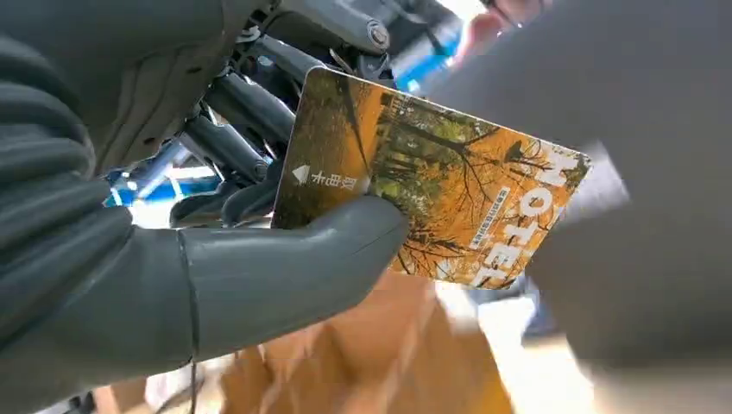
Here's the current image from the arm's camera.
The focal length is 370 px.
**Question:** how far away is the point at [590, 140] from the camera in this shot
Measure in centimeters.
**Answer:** 22.0

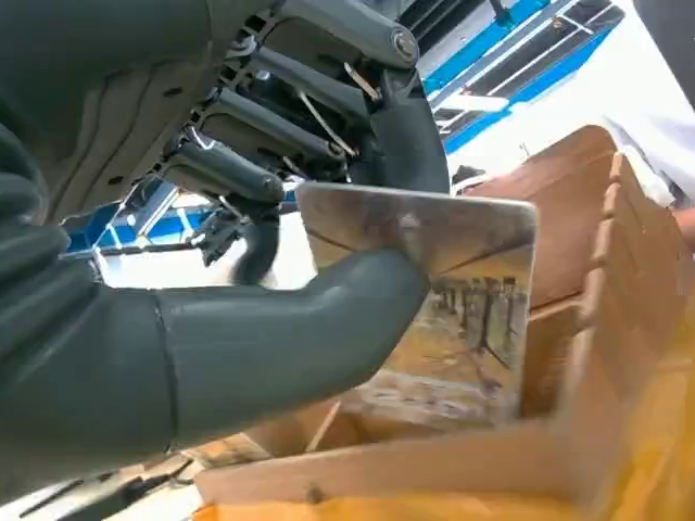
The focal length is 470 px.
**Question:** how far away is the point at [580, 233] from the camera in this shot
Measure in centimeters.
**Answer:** 19.5

